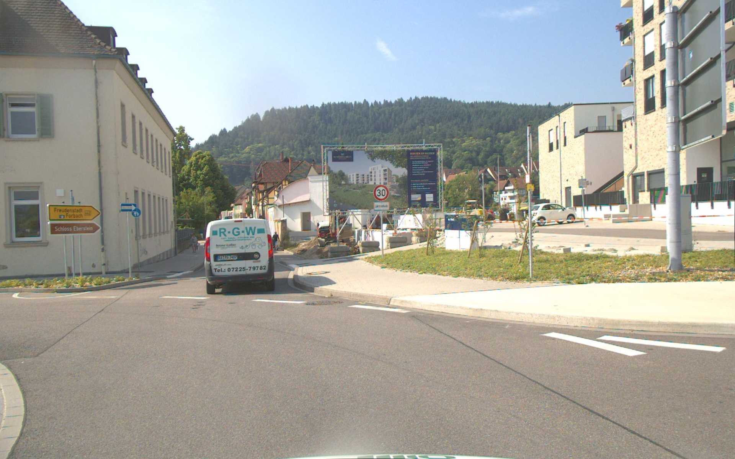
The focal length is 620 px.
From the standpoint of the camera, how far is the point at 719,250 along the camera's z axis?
51.0 feet

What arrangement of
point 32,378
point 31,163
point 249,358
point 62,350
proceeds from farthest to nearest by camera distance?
point 31,163, point 62,350, point 249,358, point 32,378

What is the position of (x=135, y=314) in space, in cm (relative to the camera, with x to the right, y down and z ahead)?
(-441, 157, 1143)

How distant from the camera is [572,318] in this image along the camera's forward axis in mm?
9189

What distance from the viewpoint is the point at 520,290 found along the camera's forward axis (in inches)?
470

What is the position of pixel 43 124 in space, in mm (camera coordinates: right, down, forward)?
(-13362, -3910, 25029)

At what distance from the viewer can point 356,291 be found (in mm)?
13511

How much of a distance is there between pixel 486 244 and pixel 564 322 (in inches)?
542

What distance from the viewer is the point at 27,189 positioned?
2520 cm

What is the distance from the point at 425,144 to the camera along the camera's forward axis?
33.8 meters

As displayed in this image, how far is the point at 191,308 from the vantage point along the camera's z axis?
483 inches

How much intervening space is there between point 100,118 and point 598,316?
2278cm

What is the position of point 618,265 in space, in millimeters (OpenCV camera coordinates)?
(5694, 882, 14402)

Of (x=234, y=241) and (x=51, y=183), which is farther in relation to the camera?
(x=51, y=183)

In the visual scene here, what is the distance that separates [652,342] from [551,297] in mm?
3133

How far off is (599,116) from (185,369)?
62065 millimetres

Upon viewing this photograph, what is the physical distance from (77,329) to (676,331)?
8574 mm

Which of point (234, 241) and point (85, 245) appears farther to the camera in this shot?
point (85, 245)

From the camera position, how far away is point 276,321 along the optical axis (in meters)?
9.97

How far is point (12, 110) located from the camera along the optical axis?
988 inches

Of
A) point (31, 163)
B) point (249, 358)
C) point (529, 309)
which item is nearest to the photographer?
point (249, 358)

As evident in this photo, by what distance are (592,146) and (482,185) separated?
3890cm

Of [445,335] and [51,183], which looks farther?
[51,183]
